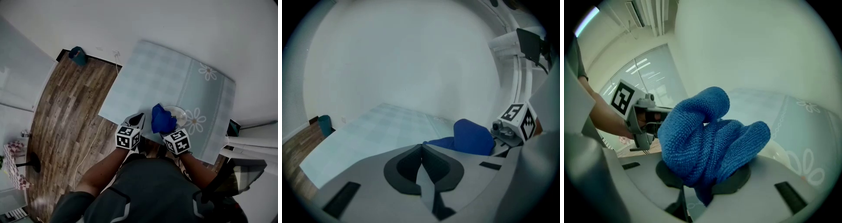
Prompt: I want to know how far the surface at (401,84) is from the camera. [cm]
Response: 53.4 cm

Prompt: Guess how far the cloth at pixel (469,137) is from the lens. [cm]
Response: 10.4 cm

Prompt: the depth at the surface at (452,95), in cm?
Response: 61.4 cm

